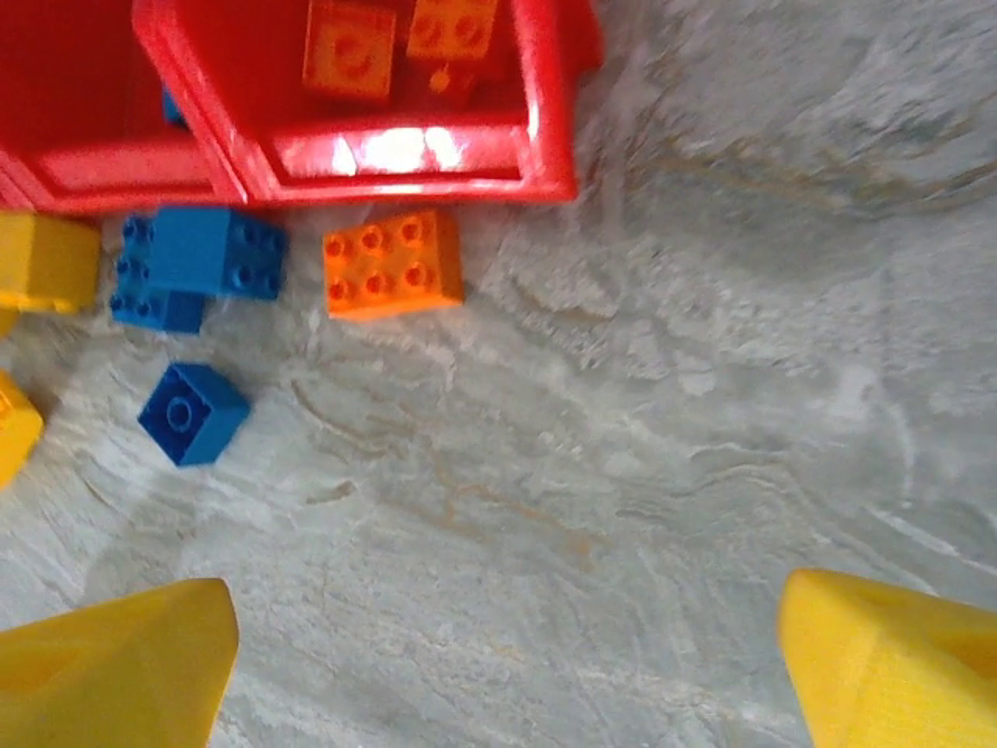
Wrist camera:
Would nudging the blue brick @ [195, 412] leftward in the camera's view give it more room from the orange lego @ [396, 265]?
Yes
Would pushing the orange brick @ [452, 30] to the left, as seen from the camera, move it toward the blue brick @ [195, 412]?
Yes
